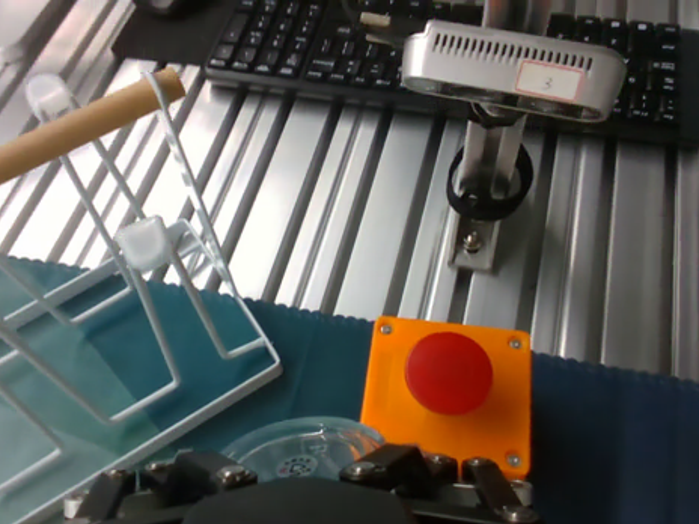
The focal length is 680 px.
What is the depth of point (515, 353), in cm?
33.7
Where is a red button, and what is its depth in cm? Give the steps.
Pixel: (448, 362)
Edge pixels: (405, 374), (491, 374)
Size in pixels = 491 - 405 = 86 px
Real size: about 3.9 cm
Depth = focal length * real size / size in pixels = 680 * 3.9 / 86 = 30.8 cm
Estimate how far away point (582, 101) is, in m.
0.269
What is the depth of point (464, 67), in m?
0.279
